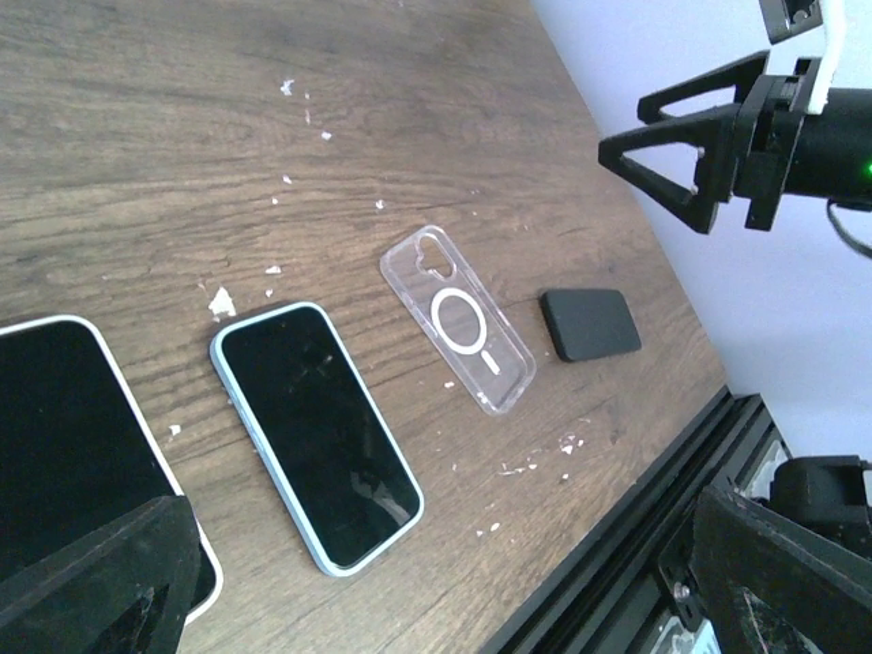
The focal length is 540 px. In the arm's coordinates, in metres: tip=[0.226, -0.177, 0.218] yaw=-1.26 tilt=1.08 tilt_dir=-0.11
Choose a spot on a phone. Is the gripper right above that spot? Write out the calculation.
Phone: pixel (316, 433)
Going straight down, the gripper lands at: (167, 586)
Error right in the picture ≈ 0.060 m
Error up in the picture ≈ 0.081 m
Picture right, in the arm's axes = (cos(yaw), sin(yaw)) = (cos(-1.26), sin(-1.26)) = (0.306, -0.952)
Picture up, in the arm's axes = (-sin(yaw), cos(yaw)) = (0.952, 0.306)
Move = error right × picture right + error up × picture up = 0.060 × (0.306, -0.952) + 0.081 × (0.952, 0.306) = (0.095, -0.032) m
Goal = tip + move = (0.226, -0.177) + (0.095, -0.032) = (0.321, -0.209) m
Length of the move = √(0.095² + (-0.032)²) = 0.100 m
Lined up (within 0.02 m)? 0.100 ≥ 0.02, so no
